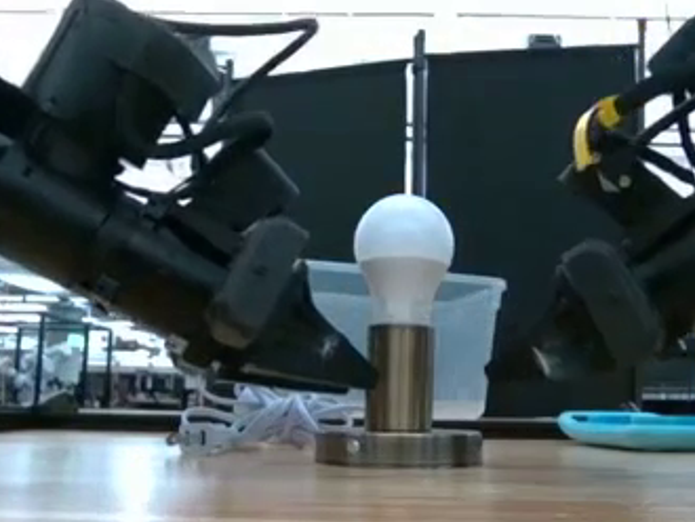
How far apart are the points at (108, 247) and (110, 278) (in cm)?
1.5
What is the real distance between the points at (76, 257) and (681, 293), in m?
0.29
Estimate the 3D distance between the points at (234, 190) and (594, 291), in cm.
19.0
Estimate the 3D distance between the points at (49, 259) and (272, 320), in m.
0.12
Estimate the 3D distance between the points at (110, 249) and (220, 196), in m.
0.06
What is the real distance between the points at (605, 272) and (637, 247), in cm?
6.6
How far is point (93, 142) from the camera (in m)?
0.32
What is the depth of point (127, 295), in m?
0.33
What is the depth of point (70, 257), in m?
0.32
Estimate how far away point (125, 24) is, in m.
0.31
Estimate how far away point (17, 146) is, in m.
0.32
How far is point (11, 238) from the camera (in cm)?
31.5
